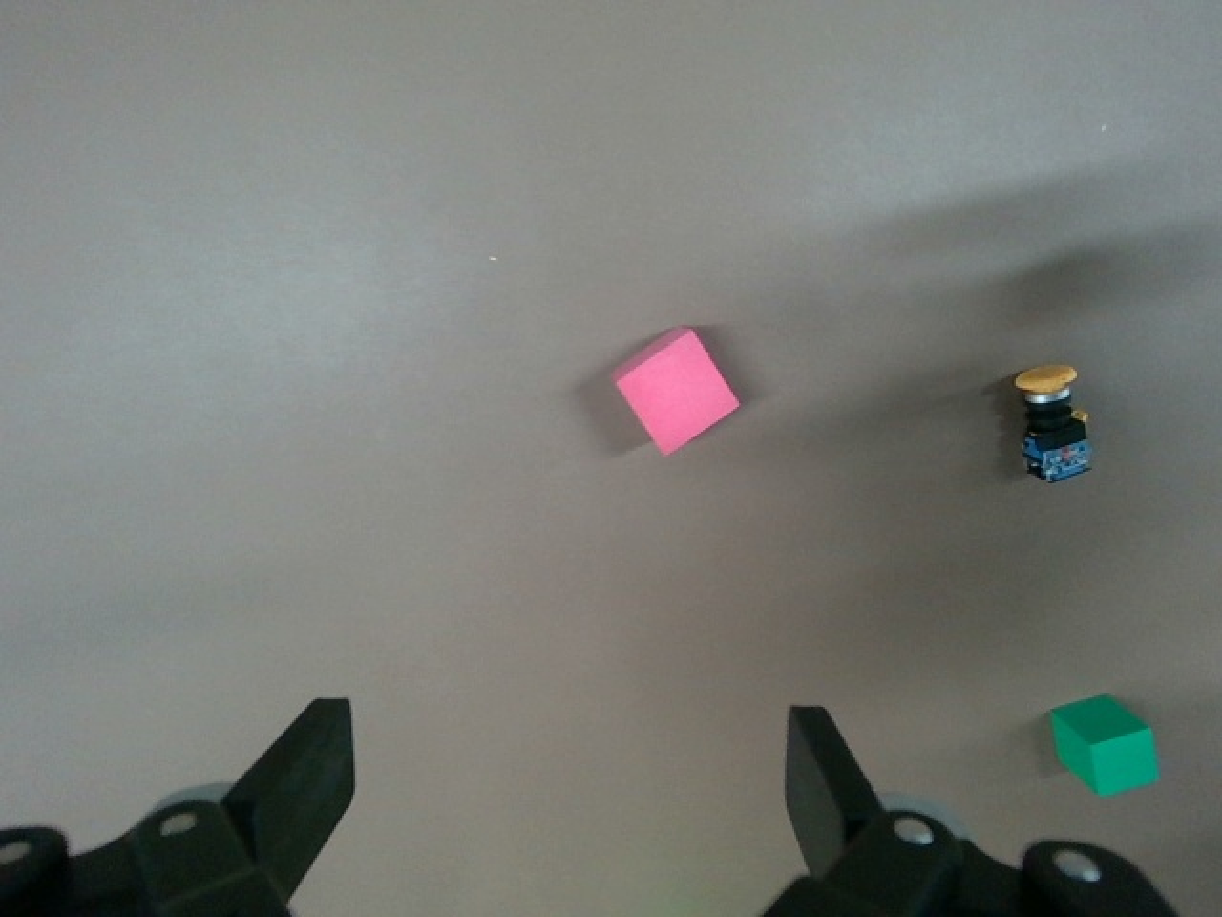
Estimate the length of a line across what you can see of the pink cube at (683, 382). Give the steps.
Real size ≈ 5.8 cm
Endpoints: (636, 414), (712, 363)
Apparent size = √((712 − 636)² + (414 − 363)²) = 92 px
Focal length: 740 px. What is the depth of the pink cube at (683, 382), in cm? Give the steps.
Depth = focal length × real size / apparent size = 740 × 5.8 / 92 = 46.7 cm
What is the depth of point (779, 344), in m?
0.53
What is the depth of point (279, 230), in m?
0.50
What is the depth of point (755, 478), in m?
0.55
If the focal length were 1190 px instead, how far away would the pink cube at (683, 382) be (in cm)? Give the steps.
Depth = focal length × real size / apparent size = 1190 × 5.8 / 92 = 75.0 cm
